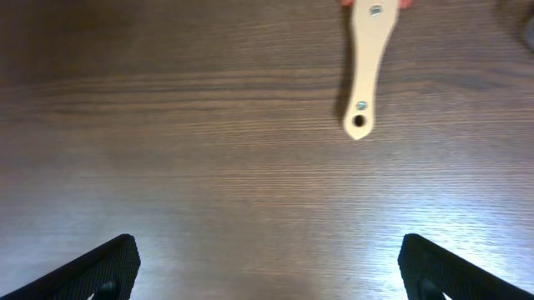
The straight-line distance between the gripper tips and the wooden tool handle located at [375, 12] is 20.9 cm.
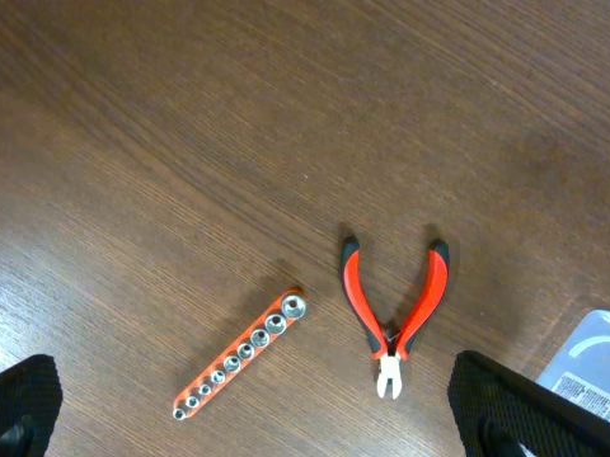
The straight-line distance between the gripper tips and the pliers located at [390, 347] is 20.6 cm.
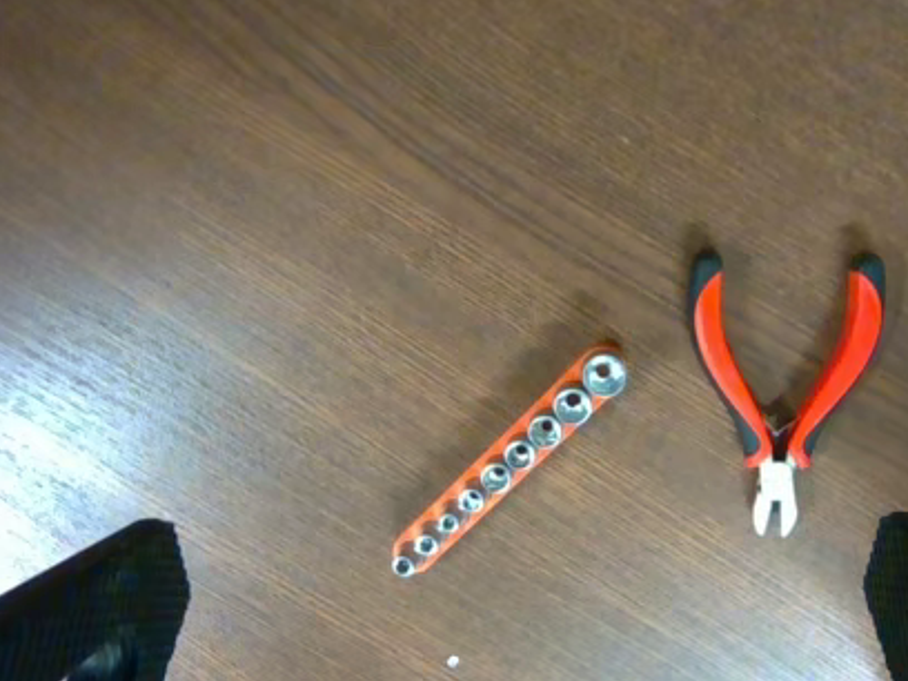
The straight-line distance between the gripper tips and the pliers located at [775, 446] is 19.9 cm.
